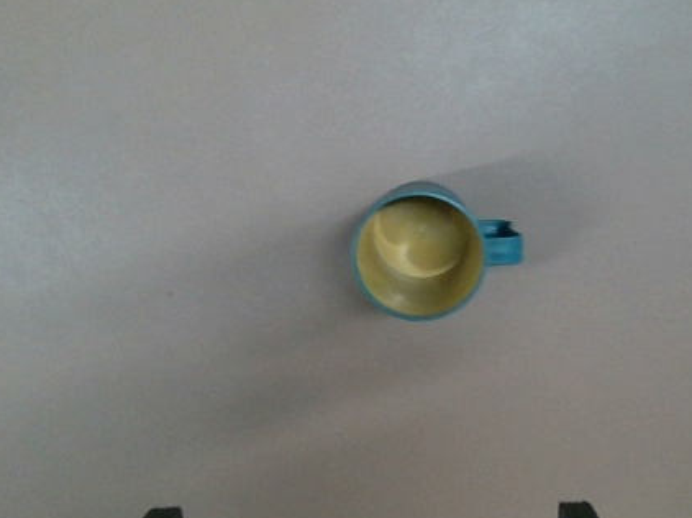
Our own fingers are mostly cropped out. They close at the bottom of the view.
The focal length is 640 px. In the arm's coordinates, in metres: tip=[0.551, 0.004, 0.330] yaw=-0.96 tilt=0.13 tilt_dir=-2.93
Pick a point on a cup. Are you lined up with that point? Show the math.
Cup: pixel (422, 254)
Where the gripper would land: (420, 257)
Gap right in the image: about 0.001 m
Gap up in the image: about 0.003 m
Image right, in the arm's axes = (cos(yaw), sin(yaw)) = (cos(-0.96), sin(-0.96)) = (0.574, -0.819)
Image up, in the arm's axes = (-sin(yaw), cos(yaw)) = (0.819, 0.574)
Move = gap right * image right + gap up * image up = 0.001 * (0.574, -0.819) + 0.003 * (0.819, 0.574) = (0.003, 0.001) m
Target = tip + move = (0.551, 0.004) + (0.003, 0.001) = (0.554, 0.005) m
Length of the move = sqrt(0.003^2 + 0.001^2) = 0.003 m
Lined up (within 0.02 m)? 0.003 < 0.02, so yes
